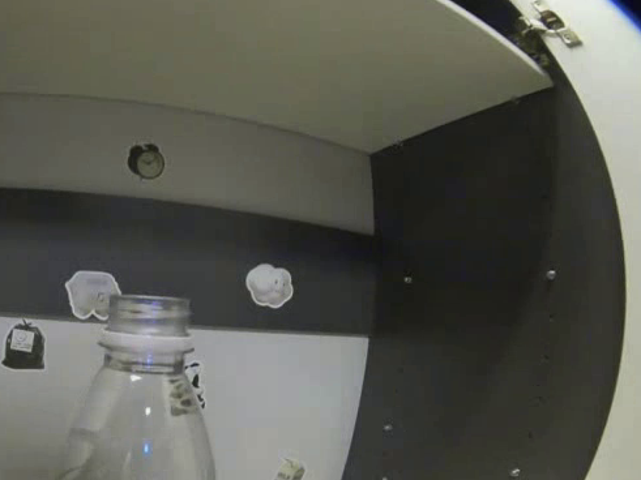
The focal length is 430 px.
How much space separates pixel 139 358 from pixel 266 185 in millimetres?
295

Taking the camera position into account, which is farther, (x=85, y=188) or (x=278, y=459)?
(x=278, y=459)

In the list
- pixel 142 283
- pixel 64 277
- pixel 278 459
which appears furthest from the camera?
pixel 278 459

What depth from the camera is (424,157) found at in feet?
1.394

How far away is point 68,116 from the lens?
1.009 ft

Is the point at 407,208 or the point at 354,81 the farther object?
the point at 407,208

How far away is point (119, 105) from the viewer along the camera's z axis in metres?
0.338

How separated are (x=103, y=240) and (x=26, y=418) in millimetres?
179

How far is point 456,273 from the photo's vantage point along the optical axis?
36.9 cm

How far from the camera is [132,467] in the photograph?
109 mm

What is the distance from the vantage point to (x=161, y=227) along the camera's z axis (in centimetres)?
33.2

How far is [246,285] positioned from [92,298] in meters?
0.136

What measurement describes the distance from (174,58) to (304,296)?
10.43 inches

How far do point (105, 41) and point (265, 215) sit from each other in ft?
0.735

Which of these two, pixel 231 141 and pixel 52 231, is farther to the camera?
pixel 231 141

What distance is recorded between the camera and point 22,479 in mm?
216

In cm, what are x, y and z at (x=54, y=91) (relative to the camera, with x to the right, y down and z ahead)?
(-21.8, -16.8, 30.5)

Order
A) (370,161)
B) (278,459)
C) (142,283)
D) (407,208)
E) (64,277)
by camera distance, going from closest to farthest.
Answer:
1. (64,277)
2. (142,283)
3. (278,459)
4. (407,208)
5. (370,161)

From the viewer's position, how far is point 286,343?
0.377m

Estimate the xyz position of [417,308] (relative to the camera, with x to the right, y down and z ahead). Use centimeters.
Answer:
(9.7, 6.8, 39.9)

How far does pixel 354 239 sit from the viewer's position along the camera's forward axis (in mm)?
450

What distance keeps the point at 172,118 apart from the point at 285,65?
12.5 cm

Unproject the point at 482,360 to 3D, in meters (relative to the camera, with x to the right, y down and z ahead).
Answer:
(0.144, 0.098, 0.320)
